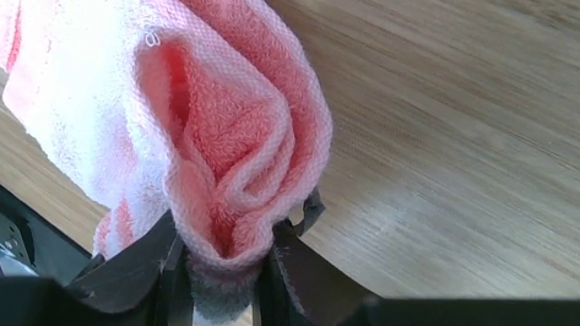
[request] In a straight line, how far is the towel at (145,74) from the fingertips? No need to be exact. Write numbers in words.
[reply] five centimetres
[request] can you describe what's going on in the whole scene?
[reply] a pink and white terry cloth is bunched up between the dark fingers of a gripper at the bottom of the view. it's over a light brown wood-grain surface, which is mostly bare on the right. part of something black shows in the lower left corner.
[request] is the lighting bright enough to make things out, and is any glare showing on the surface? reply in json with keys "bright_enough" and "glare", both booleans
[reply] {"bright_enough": true, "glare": true}
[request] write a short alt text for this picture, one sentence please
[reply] a black gripper pinches a bunched-up pink and white towel over a wooden surface.
